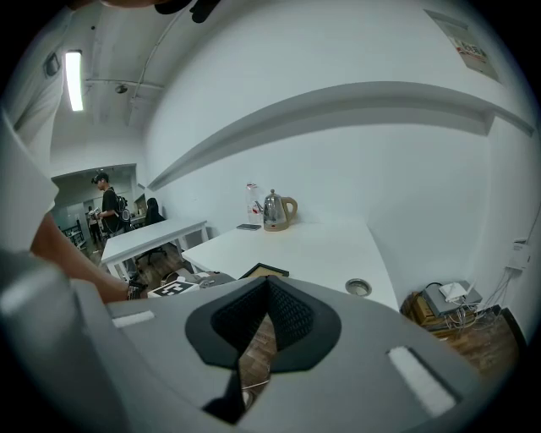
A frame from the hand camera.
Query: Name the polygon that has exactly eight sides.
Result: Octagon
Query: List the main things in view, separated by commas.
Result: kettle, white tables, people, ceiling light, wall poster, cables, gripper
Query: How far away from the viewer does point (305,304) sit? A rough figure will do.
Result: Approximately 0.06 meters.
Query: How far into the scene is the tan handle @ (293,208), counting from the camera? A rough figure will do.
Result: About 0.73 meters from the camera.
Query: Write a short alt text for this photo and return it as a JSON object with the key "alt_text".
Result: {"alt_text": "Fisheye view past a grey gripper of a white-walled room with white tables, a kettle and people in the background."}
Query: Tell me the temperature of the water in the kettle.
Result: Can't tell from the photo.
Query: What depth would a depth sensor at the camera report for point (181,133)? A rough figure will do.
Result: I'd say 1.01 meters.
